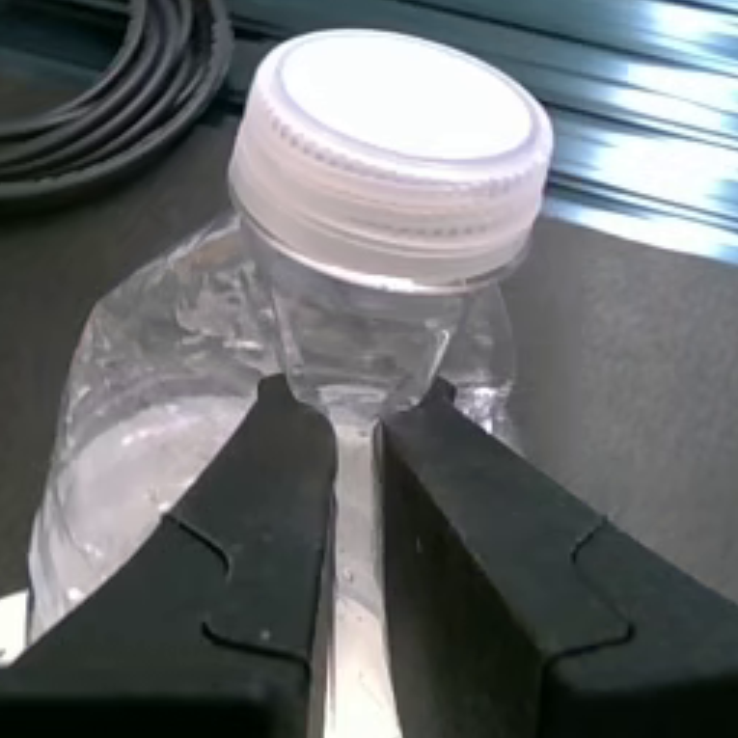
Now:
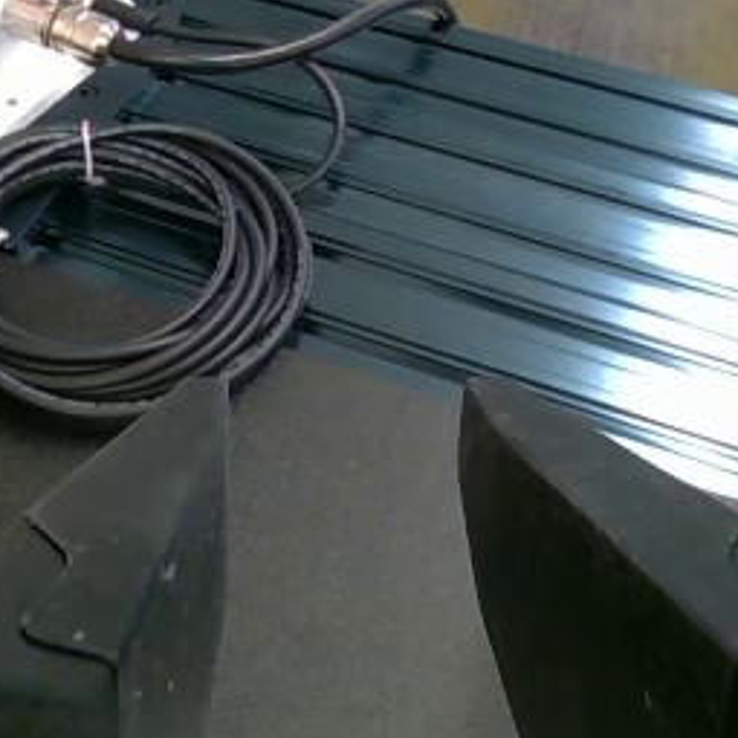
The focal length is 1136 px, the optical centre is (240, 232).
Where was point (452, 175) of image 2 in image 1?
out of view
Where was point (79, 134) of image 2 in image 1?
out of view
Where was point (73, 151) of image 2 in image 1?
out of view
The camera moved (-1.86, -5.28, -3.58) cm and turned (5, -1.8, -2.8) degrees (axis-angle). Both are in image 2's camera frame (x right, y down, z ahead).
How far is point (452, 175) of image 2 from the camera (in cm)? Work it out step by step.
Same point in image 1: out of view, so can't triangulate
Depth by eye ≈ 58.2 cm
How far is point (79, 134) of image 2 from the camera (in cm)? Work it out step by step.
Same point in image 1: out of view, so can't triangulate
Depth by eye ≈ 54.3 cm
